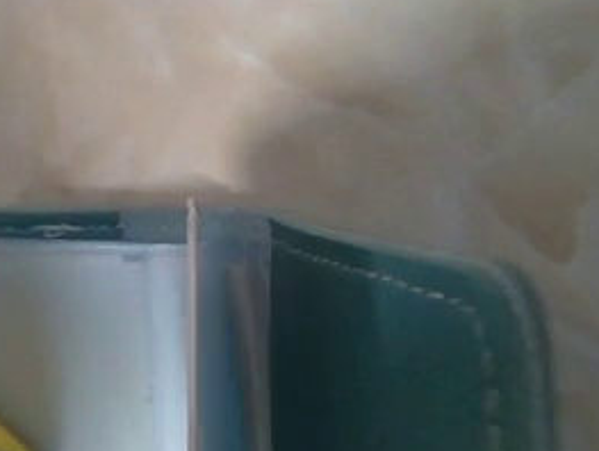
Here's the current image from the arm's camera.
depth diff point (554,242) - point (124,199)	-3.7cm.
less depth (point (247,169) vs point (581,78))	Point (581,78).
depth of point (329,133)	12.9cm.
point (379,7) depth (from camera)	12.3cm.
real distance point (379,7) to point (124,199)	5.5cm.
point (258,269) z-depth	12.8cm.
